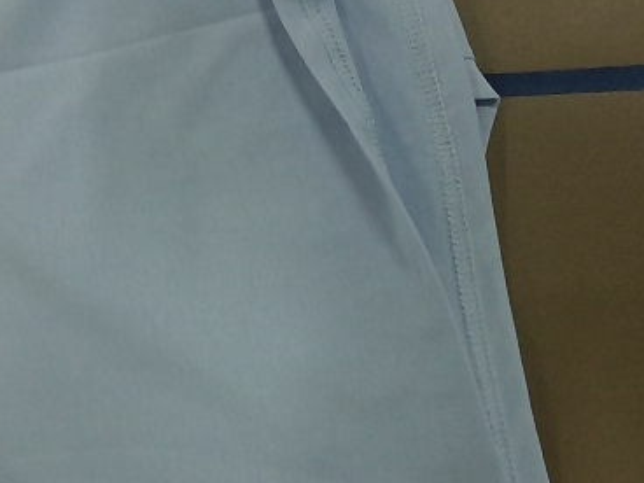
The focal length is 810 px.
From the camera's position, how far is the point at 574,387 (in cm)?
30.5

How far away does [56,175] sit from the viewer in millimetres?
358

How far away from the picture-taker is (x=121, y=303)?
0.345 metres

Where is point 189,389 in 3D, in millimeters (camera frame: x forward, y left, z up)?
(334, 54, -60)

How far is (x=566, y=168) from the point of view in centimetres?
31.0

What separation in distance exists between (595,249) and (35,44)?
10.16 inches

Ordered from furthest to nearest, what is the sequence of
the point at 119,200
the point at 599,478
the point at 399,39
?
1. the point at 119,200
2. the point at 399,39
3. the point at 599,478

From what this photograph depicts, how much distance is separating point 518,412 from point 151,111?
195 millimetres

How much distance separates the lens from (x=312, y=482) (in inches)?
12.71

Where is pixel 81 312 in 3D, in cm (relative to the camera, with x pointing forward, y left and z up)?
(34.9, 10.2, -3.0)

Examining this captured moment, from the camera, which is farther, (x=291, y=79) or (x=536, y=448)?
(x=291, y=79)

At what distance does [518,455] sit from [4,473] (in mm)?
213

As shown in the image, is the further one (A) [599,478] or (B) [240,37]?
(B) [240,37]

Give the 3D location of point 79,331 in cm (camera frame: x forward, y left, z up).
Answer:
(34.9, 10.3, -3.8)

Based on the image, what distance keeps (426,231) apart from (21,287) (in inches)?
6.99

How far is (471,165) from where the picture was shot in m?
0.317

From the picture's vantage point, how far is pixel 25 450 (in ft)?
1.149

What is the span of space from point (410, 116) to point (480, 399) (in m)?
0.114

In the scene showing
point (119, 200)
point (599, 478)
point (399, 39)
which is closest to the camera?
point (599, 478)

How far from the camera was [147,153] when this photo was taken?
13.73 inches

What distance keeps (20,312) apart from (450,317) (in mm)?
185

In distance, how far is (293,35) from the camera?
1.106ft
